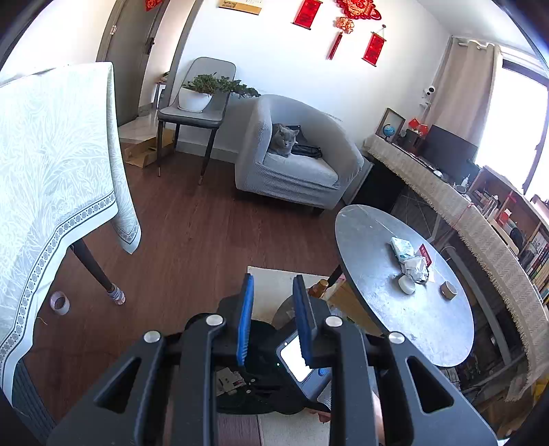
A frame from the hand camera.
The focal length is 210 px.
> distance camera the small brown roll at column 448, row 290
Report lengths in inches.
It's roughly 14.0 inches from the lens.
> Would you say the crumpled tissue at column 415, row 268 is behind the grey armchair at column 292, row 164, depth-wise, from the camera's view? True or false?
false
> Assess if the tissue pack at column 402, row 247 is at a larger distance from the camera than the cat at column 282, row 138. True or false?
false
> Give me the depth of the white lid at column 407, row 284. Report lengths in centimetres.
32.4 centimetres from the camera.
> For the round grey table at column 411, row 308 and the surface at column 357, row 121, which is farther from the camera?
The surface at column 357, row 121 is deeper.
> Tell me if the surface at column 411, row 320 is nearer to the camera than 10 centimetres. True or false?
false
